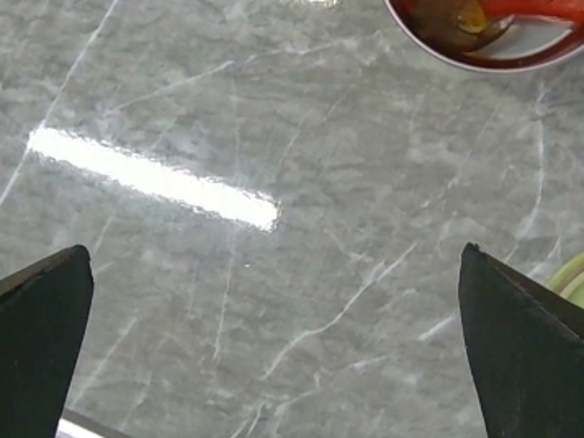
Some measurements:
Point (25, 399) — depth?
It's about 11.6cm away.
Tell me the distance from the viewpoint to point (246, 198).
Roughly 39.3cm.
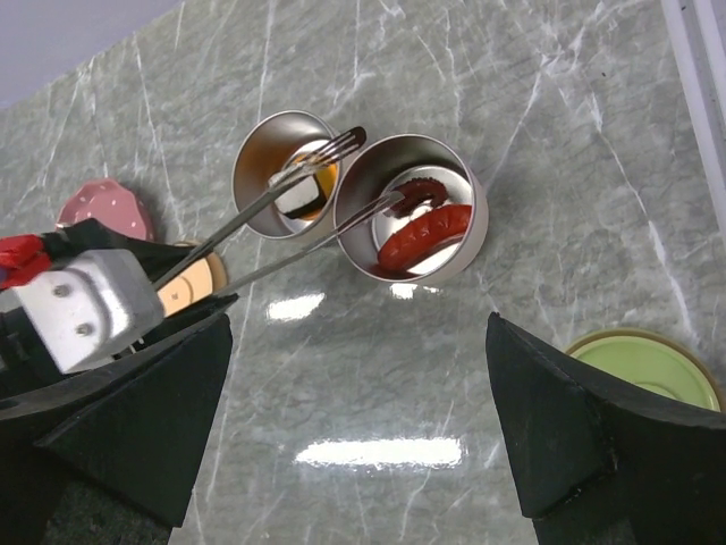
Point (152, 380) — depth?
It's about 9.8cm away.
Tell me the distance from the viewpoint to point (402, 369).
Roughly 39.9cm.
